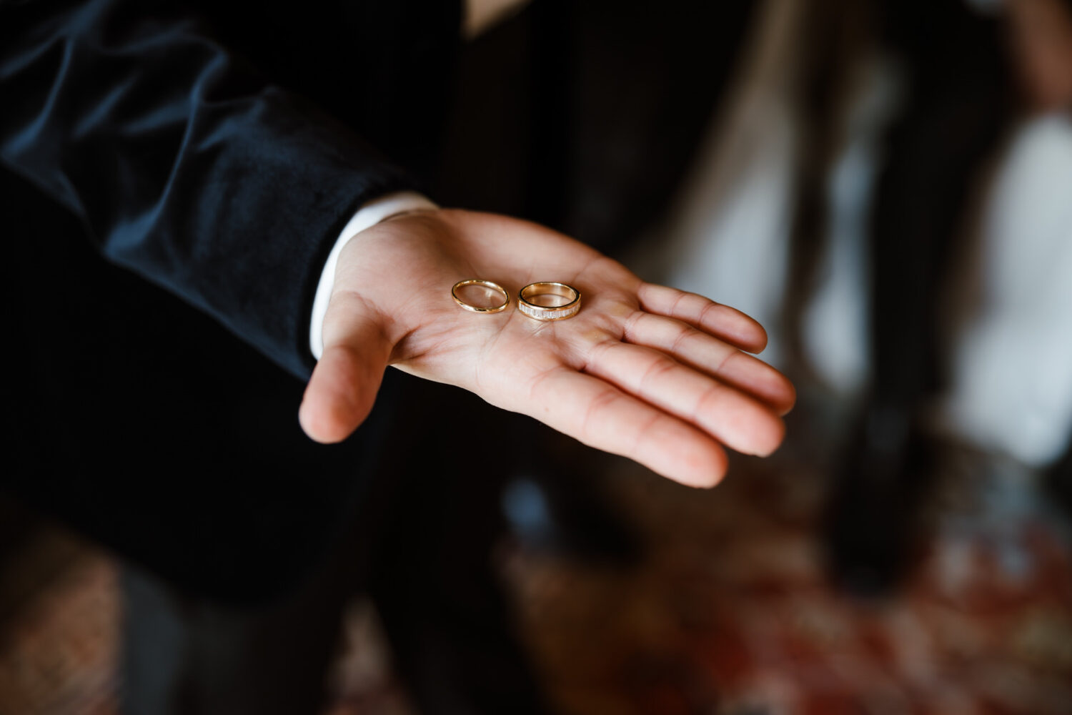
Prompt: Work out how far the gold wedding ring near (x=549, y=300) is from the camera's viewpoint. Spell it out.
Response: Thirty-eight centimetres.

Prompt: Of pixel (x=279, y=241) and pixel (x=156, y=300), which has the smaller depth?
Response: Pixel (x=279, y=241).

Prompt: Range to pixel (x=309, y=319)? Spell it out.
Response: Thirty-four centimetres.

